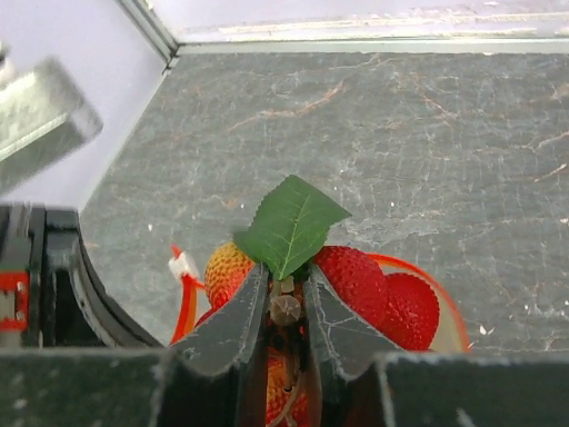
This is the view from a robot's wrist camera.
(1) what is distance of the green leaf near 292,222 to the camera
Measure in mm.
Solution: 150 millimetres
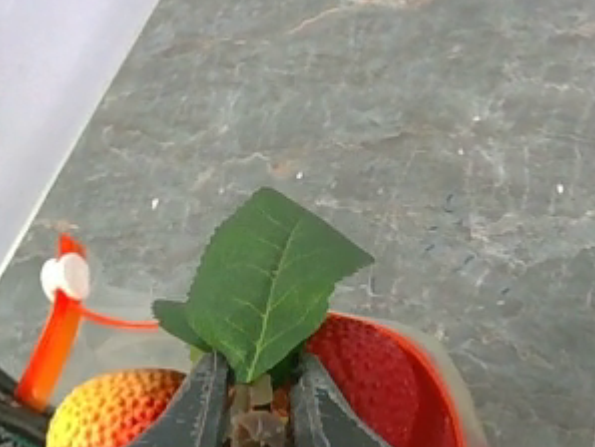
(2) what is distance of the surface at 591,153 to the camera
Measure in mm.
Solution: 454 millimetres
